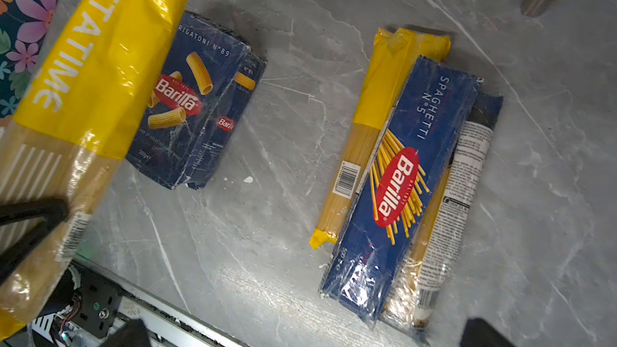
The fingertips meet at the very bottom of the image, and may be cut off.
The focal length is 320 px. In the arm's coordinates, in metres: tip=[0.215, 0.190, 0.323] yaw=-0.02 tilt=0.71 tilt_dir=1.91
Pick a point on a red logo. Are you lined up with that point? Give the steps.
Red logo: pixel (397, 181)
Spot straight below the gripper: (370, 251)
Gap right in the picture: about 0.031 m
Gap up in the picture: about 0.066 m
Picture right, in the arm's axes = (cos(yaw), sin(yaw)) = (cos(-0.02), sin(-0.02)) = (1.000, -0.020)
Picture up, in the arm's axes = (-sin(yaw), cos(yaw)) = (0.020, 1.000)
Move = gap right * picture right + gap up * picture up = 0.031 * (1.000, -0.020) + 0.066 * (0.020, 1.000) = (0.032, 0.065) m
Target = tip + move = (0.215, 0.190) + (0.032, 0.065) = (0.247, 0.255) m
Distance to move = sqrt(0.032^2 + 0.065^2) = 0.072 m
Lined up (within 0.02 m)? 0.072 >= 0.02, so no
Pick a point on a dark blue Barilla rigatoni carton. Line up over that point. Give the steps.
Dark blue Barilla rigatoni carton: pixel (211, 71)
Spot straight below the gripper: (370, 251)
Gap right in the picture: about -0.194 m
Gap up in the picture: about 0.210 m
Picture right, in the arm's axes = (cos(yaw), sin(yaw)) = (cos(-0.02), sin(-0.02)) = (1.000, -0.020)
Picture up, in the arm's axes = (-sin(yaw), cos(yaw)) = (0.020, 1.000)
Move = gap right * picture right + gap up * picture up = -0.194 * (1.000, -0.020) + 0.210 * (0.020, 1.000) = (-0.190, 0.214) m
Target = tip + move = (0.215, 0.190) + (-0.190, 0.214) = (0.025, 0.404) m
Distance to move = sqrt((-0.190)^2 + 0.214^2) = 0.286 m
Lined up to begin with (within 0.02 m)? 0.286 >= 0.02, so no
